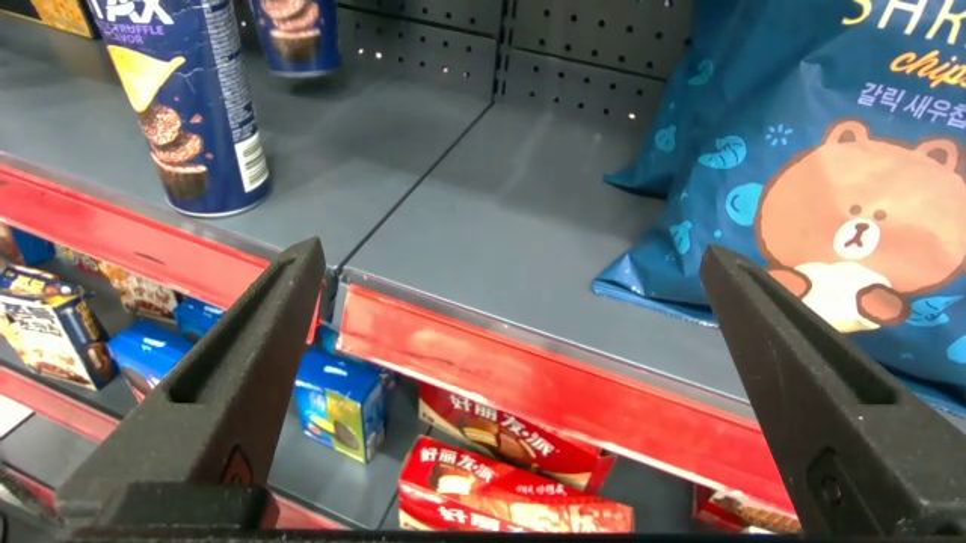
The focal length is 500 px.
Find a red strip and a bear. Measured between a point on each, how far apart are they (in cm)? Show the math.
Red strip: pixel (584, 400), depth: about 25.1 cm
Bear: pixel (861, 220), depth: about 21.6 cm
Difference in the image plane: about 14.5 cm
Depth difference = 25.1 - 21.6 = 3.5 cm
Distance = sqrt(difference in the image plane^2 + depth difference^2) = sqrt(14.5^2 + 3.5^2) = 14.9 cm
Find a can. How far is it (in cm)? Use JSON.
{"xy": [172, 42], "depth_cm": 24.4}
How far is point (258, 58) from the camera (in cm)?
50.3
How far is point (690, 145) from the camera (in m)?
0.272
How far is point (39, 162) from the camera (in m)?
0.347
